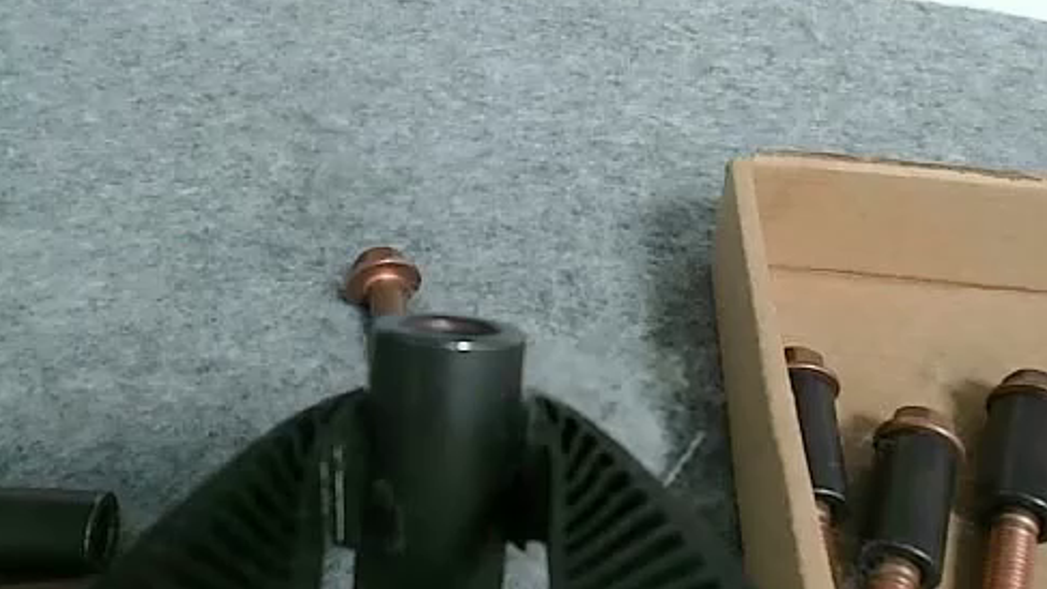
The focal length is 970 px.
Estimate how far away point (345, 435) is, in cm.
11.6
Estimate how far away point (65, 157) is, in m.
0.303
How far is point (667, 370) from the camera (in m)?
0.258
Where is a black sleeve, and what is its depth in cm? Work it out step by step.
Location: (443, 383)
Opposite edges: (326, 467), (515, 484)
Span in the image = √((515 - 326)² + (484 - 467)²) = 190 px
True span ≈ 2.4 cm
Distance from the camera = focal length · true span / span in the image = 970 · 2.4 / 190 = 12.3 cm
